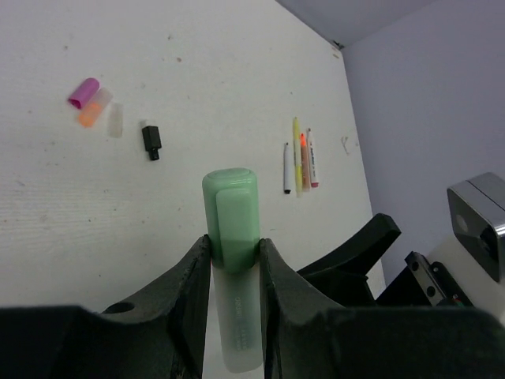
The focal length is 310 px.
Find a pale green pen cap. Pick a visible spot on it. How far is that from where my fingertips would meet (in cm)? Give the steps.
Where the fingertips would meet: pixel (240, 242), depth ~ 14.8 cm
Pale green pen cap: pixel (230, 189), depth ~ 12.5 cm
Forward = object depth - fingertip depth = 12.5 - 14.8 = -2.3 cm
Right of the fingertips ~ -0.3 cm
Down from the fingertips ~ -2.5 cm
Straight-line distance = sqrt(forward**2 + right**2 + down**2) = sqrt((-2.3)**2 + (-0.3)**2 + (-2.5)**2) = 3.4 cm
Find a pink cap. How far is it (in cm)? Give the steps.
Pixel: (90, 86)
Edges: (73, 105), (96, 79)
Size in the image = sqrt((96 - 73)**2 + (105 - 79)**2) = 35 px
Actual size ~ 3.1 cm
Distance = focal length * actual size / size in the image = 310 * 3.1 / 35 = 27.5 cm
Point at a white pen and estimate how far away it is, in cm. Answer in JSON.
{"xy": [288, 150], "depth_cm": 50.9}
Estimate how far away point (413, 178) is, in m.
0.737
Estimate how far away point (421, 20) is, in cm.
73.2
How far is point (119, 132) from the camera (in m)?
0.293
